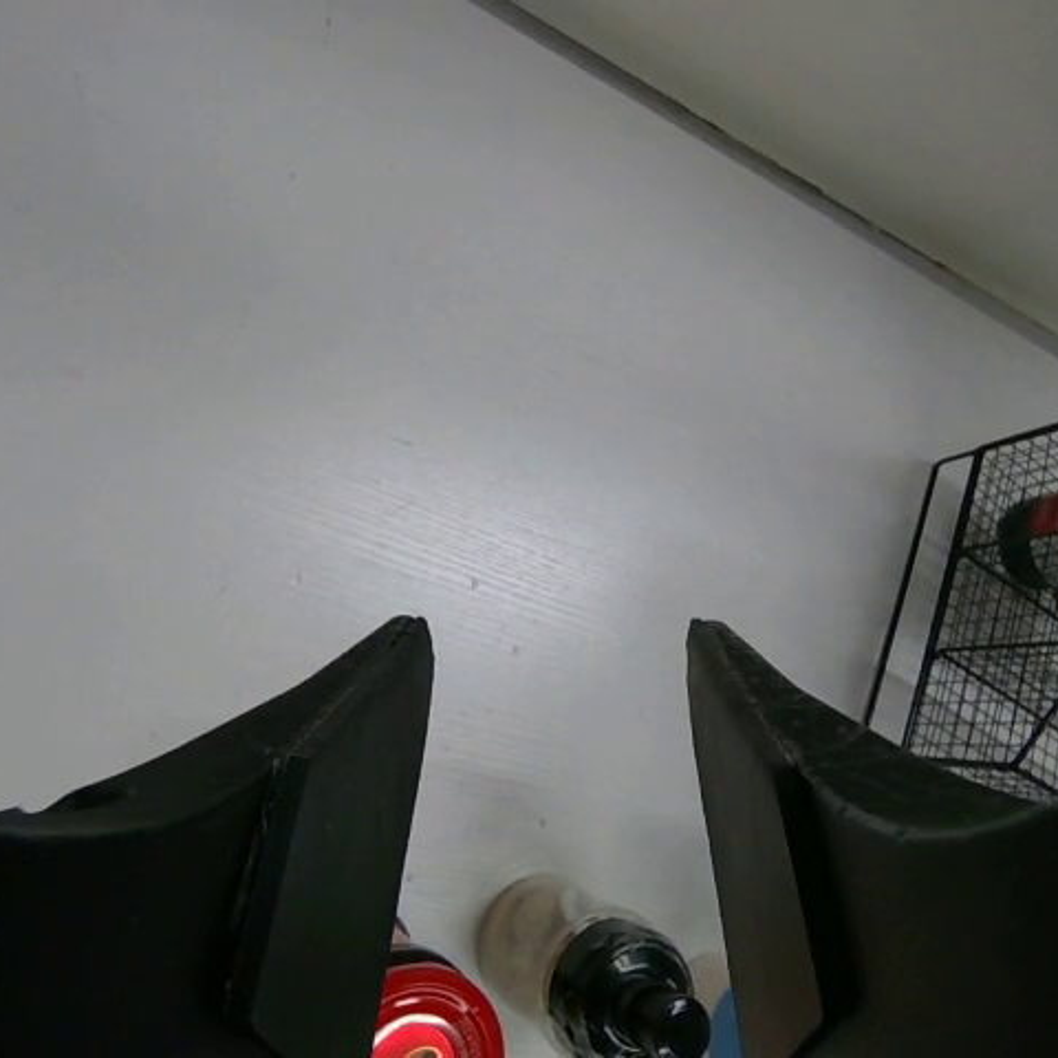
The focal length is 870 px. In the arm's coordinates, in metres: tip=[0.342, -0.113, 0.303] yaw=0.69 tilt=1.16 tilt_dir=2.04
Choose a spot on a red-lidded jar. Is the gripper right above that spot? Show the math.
Red-lidded jar: pixel (437, 1015)
Spot straight below the gripper: (295, 696)
Gap right in the picture: about 0.031 m
Gap up in the picture: about -0.106 m
Picture right, in the arm's axes = (cos(yaw), sin(yaw)) = (cos(0.69), sin(0.69)) = (0.771, 0.637)
Picture up, in the arm's axes = (-sin(yaw), cos(yaw)) = (-0.637, 0.771)
Move = gap right * picture right + gap up * picture up = 0.031 * (0.771, 0.637) + (-0.106) * (-0.637, 0.771) = (0.091, -0.062) m
New position = tip + move = (0.342, -0.113) + (0.091, -0.062) = (0.433, -0.175) m
Length of the move = sqrt(0.091^2 + (-0.062)^2) = 0.110 m
Lined up (within 0.02 m)? 0.110 >= 0.02, so no
